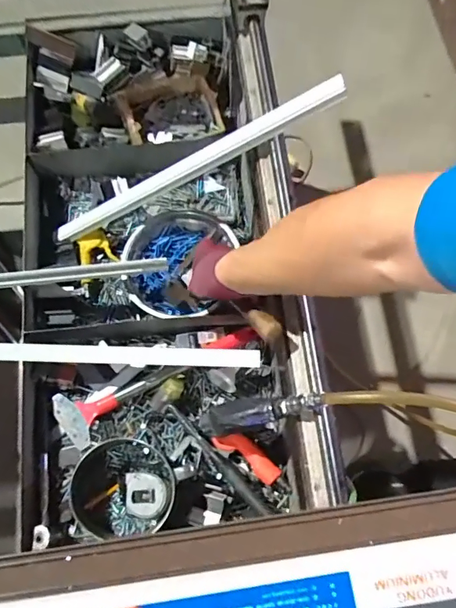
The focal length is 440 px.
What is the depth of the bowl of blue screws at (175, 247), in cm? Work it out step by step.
Edge pixels: (124, 246), (238, 246)
Actual span ≈ 20.2 cm
Apparent span = 238 − 124 = 114 px
Depth = focal length × actual span ÷ apparent span = 440 × 20.2 ÷ 114 = 78.0 cm
